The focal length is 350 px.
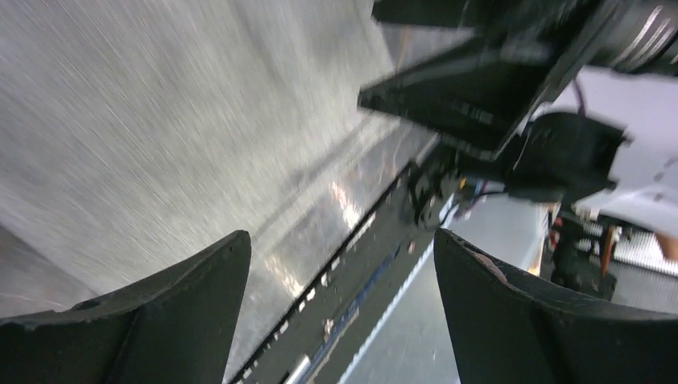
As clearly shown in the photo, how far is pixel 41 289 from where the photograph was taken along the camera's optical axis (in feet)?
0.513

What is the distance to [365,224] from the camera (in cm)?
32.5

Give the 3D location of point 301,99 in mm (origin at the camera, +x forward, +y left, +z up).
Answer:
(238, 30, 64)

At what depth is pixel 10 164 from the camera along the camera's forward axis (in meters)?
0.140

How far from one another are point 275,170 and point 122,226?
3.76 inches

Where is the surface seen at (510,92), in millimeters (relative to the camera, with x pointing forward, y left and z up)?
(165, -79, 48)

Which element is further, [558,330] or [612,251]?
[612,251]

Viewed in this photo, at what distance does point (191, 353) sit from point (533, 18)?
0.160 metres

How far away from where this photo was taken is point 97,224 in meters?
0.167

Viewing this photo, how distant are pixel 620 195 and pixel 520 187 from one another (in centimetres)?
7.9

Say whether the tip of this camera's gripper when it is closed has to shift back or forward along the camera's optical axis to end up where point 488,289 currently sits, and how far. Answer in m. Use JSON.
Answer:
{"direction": "back", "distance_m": 0.058}

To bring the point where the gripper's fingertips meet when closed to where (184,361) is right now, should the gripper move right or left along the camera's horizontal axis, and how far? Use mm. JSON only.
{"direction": "left", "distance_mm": 39}

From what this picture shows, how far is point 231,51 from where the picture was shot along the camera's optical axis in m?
0.196

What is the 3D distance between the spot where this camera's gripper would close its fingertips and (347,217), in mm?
154

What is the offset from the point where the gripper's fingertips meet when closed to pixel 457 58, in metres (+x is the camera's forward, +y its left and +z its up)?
(0.005, -0.053, 0.079)

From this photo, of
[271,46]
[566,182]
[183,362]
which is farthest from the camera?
[566,182]

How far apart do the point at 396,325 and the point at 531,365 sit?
360 mm

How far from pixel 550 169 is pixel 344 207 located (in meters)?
0.190

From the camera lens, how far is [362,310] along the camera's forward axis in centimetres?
34.8

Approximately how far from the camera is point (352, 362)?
0.356 metres

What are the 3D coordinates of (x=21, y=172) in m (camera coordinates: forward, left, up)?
(0.143, 0.135, 0.009)

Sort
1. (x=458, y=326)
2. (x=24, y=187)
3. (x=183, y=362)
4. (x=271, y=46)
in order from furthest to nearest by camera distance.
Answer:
(x=271, y=46) > (x=24, y=187) > (x=458, y=326) > (x=183, y=362)

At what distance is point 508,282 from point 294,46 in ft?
0.645

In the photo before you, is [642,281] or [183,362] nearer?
[183,362]

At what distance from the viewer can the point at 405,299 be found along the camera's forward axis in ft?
1.345

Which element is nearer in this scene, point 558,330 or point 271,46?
point 558,330

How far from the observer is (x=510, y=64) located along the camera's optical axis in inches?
6.01
